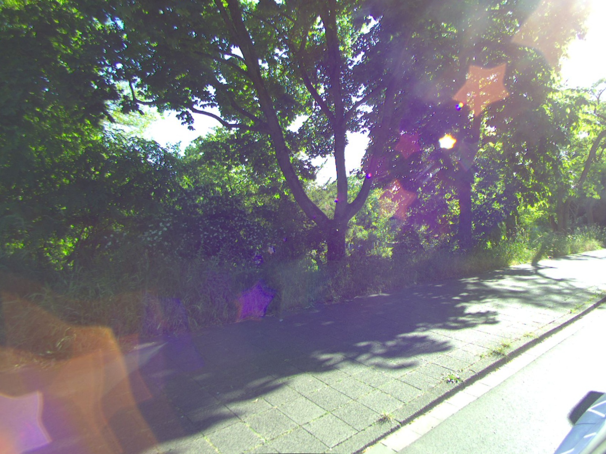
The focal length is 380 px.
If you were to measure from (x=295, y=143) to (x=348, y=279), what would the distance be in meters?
7.21

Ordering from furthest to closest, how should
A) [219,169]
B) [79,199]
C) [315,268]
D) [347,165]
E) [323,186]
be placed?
[219,169] > [323,186] > [347,165] > [315,268] > [79,199]

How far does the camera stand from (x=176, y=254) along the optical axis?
7196mm

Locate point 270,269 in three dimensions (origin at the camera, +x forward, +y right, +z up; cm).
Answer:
(629, -55, -69)

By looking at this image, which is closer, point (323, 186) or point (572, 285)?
point (572, 285)

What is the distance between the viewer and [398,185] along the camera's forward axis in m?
13.2

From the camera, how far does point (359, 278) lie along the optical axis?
710 cm

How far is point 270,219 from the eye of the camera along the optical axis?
9593mm

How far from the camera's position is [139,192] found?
281 inches

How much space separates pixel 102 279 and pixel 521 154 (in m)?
14.7

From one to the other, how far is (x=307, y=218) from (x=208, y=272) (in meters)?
4.20

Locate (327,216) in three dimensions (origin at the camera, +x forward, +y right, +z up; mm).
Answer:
(9780, 628, 260)

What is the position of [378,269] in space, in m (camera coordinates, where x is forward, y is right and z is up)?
(7.82, 1.55, -0.86)

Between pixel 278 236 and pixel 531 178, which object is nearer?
pixel 278 236

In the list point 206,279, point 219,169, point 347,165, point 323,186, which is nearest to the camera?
point 206,279

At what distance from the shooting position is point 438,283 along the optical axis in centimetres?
785

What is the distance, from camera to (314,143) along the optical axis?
13.9 m

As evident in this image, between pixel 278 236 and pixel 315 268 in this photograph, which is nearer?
pixel 315 268

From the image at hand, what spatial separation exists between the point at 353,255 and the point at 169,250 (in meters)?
4.20

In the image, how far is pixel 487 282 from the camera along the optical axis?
8212 mm

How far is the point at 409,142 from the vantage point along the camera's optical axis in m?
10.2

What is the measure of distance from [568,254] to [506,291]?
9.30 meters

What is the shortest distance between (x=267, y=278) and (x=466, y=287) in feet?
13.3
